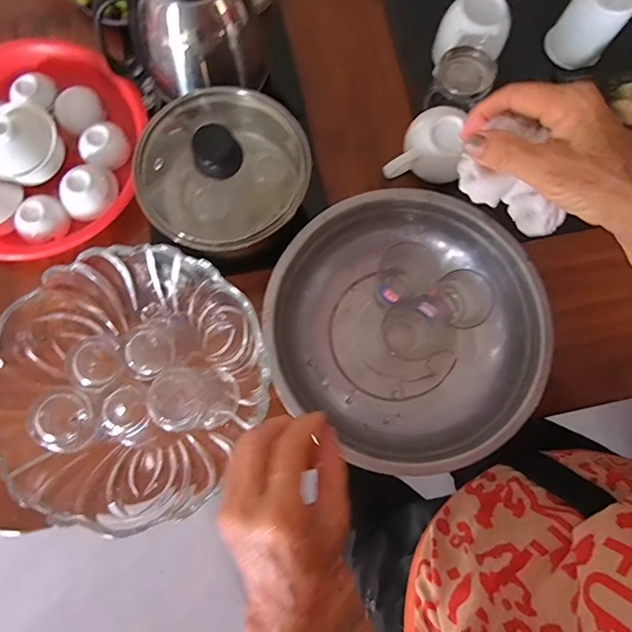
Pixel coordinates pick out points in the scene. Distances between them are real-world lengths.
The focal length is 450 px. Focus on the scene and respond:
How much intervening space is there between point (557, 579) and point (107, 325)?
1.386 ft

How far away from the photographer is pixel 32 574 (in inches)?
44.86

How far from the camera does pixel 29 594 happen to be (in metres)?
1.128

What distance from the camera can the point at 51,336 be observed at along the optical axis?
0.417 metres

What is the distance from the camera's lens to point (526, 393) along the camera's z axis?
1.333 ft

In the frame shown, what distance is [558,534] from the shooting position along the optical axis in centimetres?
32.0

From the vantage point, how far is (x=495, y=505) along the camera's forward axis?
1.231ft

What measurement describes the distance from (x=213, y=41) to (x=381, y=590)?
609 mm

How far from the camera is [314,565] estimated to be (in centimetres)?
25.4

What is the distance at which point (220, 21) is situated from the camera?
0.437m

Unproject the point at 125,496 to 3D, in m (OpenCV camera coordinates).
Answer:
(-0.168, 0.159, 0.393)

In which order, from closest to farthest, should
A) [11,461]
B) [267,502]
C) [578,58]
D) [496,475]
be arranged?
[267,502] → [11,461] → [496,475] → [578,58]

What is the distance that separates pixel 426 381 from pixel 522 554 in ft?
0.595

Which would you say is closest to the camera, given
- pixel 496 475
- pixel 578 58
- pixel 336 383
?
pixel 496 475

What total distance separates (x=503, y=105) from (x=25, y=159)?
464 mm

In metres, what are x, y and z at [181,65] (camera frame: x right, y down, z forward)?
(-0.139, -0.259, 0.461)

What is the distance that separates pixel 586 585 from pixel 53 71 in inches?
27.08

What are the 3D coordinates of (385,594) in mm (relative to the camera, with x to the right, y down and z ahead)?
(76, 304, 486)

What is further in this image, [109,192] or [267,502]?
[109,192]

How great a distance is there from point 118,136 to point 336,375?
1.181 feet

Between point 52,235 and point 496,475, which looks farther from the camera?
point 52,235

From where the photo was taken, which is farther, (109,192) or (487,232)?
(109,192)

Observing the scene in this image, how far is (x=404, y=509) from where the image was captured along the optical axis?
52.7 centimetres
